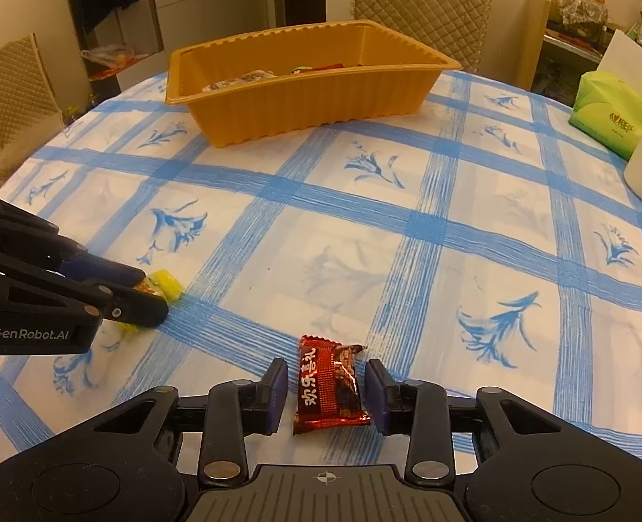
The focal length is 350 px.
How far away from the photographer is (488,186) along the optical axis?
0.265m

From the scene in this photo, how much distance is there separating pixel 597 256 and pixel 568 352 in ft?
0.332

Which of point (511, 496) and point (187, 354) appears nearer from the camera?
point (511, 496)

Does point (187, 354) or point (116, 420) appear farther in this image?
point (187, 354)

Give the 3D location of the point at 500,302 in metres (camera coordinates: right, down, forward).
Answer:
(0.107, 0.024, 0.192)

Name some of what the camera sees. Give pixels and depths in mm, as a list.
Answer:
- red snack packet [327, 390]: 137 mm
- yellow candy [165, 284]: 194 mm
- orange tray [317, 100]: 293 mm

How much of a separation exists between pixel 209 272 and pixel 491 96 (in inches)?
16.20

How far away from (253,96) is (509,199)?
22.2cm

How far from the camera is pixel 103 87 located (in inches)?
66.67

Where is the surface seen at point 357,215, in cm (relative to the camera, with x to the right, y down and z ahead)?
(2.5, -3.1, 24.2)

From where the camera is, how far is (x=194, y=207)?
0.254 meters

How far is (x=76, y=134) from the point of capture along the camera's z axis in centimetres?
38.1

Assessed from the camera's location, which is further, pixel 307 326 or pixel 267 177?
pixel 267 177

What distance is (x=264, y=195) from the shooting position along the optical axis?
25.8cm

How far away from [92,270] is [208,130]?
16.8cm

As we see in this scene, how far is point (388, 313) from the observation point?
19.1cm

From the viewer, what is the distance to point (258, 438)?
0.147m

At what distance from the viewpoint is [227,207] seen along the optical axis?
25.2 cm
